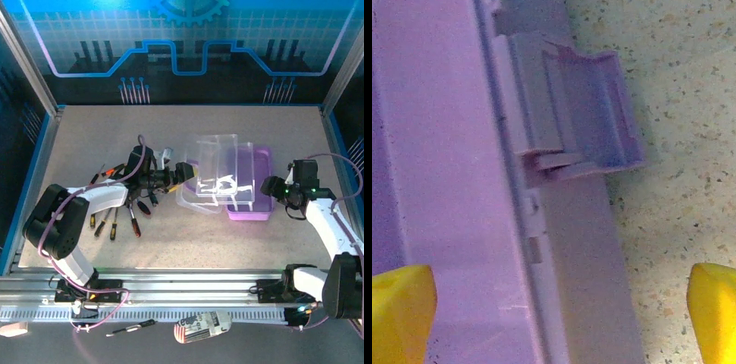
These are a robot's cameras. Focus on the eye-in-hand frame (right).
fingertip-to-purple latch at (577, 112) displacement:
right by 0.7 centimeters, then up by 2.1 centimeters, then forward by 6.8 centimeters
